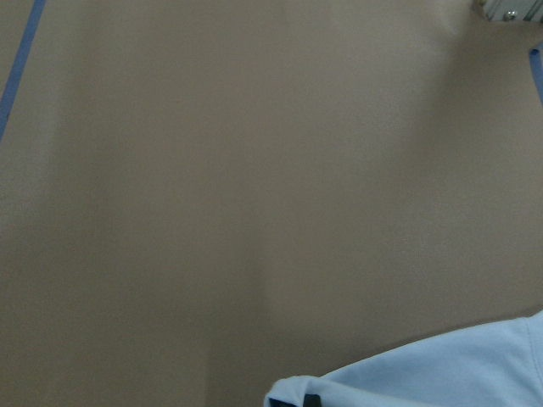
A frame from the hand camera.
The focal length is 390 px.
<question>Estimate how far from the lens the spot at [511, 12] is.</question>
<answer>32 centimeters.</answer>
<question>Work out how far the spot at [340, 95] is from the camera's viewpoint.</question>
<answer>29 centimeters.</answer>
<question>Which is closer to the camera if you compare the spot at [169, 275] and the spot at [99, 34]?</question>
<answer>The spot at [169, 275].</answer>
